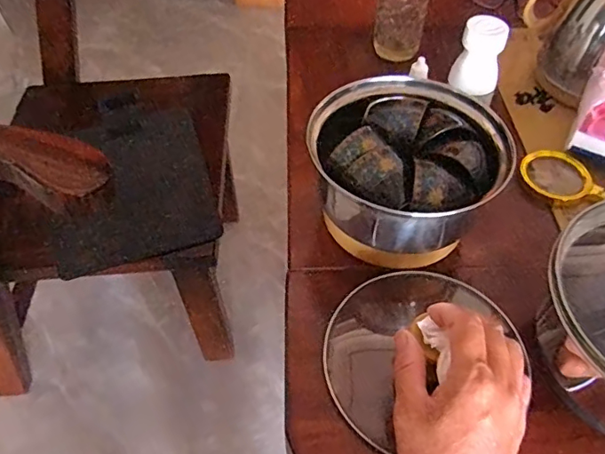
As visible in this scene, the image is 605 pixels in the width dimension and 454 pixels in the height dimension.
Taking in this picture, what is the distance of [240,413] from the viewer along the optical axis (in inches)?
41.00

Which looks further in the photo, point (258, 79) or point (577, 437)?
point (258, 79)

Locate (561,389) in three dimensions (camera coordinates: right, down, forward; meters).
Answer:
(0.185, 0.116, 0.363)

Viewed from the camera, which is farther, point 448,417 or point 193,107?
point 193,107

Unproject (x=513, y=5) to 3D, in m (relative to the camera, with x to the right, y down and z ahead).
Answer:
(0.298, -0.311, 0.709)

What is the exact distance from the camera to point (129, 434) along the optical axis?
40.71 inches

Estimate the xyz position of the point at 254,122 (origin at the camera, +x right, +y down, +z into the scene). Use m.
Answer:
(-0.150, -0.330, 1.616)

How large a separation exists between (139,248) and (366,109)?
0.483m

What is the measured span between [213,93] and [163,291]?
472mm

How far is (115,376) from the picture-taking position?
1109 mm

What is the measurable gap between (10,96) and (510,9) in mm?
921

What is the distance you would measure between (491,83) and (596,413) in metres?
0.324

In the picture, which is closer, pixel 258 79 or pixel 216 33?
pixel 258 79

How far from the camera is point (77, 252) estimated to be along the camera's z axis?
77.7 cm

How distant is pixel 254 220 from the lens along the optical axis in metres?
1.393

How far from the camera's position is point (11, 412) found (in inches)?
42.30

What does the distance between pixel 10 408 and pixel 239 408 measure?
47.1cm

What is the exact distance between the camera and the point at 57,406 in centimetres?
107.8

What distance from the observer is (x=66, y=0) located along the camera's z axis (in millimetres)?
939

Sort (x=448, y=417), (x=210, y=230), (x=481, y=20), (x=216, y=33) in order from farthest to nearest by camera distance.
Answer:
(x=216, y=33) → (x=210, y=230) → (x=481, y=20) → (x=448, y=417)

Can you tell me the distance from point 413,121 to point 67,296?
1.035 metres

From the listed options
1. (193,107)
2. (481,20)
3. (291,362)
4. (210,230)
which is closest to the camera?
(291,362)

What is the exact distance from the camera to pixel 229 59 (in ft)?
5.814
